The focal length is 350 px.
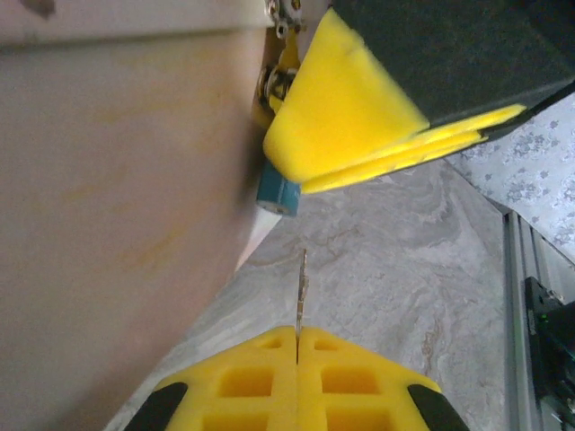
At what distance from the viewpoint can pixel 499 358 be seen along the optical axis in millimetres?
334

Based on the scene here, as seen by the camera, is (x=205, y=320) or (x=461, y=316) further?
(x=461, y=316)

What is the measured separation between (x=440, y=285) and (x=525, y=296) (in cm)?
17.4

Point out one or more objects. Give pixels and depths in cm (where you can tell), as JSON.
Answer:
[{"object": "key", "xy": [303, 291]}, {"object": "pink box", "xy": [118, 180]}, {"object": "padlock", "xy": [277, 192], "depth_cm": 10.1}]

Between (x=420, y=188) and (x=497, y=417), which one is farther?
(x=420, y=188)

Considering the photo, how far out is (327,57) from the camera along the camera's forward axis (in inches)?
3.31

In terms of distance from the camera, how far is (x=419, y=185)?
0.489 metres

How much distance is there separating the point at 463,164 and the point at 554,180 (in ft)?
0.494

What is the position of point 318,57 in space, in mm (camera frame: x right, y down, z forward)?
(6, -38, 85)

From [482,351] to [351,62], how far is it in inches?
13.29

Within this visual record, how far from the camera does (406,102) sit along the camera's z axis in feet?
0.259

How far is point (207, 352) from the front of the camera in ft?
0.625

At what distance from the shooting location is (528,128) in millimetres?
597

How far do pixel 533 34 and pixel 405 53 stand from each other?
0.098 ft

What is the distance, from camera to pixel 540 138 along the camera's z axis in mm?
595

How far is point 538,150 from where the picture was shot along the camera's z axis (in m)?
0.603

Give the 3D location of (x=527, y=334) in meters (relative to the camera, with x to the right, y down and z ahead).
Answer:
(0.264, 0.132, 0.389)

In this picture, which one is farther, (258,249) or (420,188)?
(420,188)
